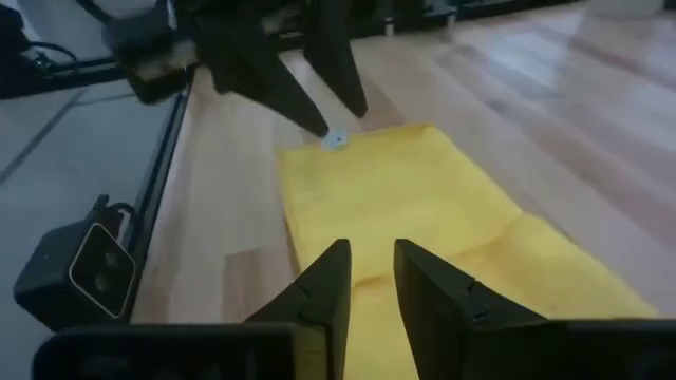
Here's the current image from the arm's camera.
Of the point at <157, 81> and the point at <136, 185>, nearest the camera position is the point at <157, 81>.
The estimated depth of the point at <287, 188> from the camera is 11 in.
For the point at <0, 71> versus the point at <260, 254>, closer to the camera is the point at <260, 254>.
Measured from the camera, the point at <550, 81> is 15 in away.
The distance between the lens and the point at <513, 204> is 9 in.
